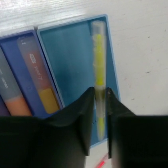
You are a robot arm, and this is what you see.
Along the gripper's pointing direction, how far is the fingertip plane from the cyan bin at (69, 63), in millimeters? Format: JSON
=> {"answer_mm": 81}
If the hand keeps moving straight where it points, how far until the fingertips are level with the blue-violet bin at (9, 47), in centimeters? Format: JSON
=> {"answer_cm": 7.0}
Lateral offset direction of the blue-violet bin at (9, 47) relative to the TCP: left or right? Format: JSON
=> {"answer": "left"}
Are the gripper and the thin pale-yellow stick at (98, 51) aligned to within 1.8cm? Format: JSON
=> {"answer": false}
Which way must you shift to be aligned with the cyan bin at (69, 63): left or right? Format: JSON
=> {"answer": "left"}
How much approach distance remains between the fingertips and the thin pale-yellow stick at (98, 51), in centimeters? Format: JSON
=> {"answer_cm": 2.2}
